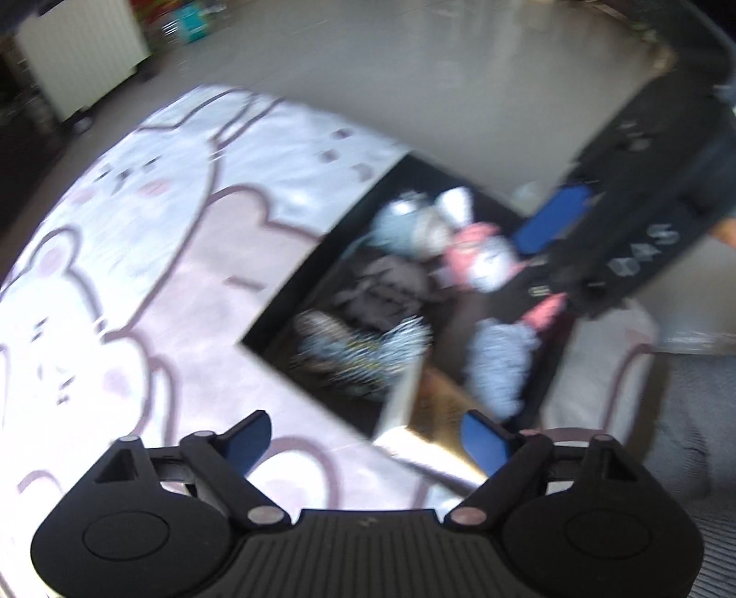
Q: How far from the camera would you say the surface at 577,129 is, in cm?
A: 63.2 centimetres
Q: Based on this photo, what's the distance between the surface at 577,129 and the surface at 144,456, in cm?
A: 98.5 centimetres
Q: Range to the surface at 474,281, in cm?
A: 24.9 centimetres
Q: Find the distance between the surface at 539,278 and the camera. Measure in cm.
A: 11.2 centimetres
Q: dist the surface at 474,281 to the surface at 419,117, in cm?
A: 53.8 centimetres
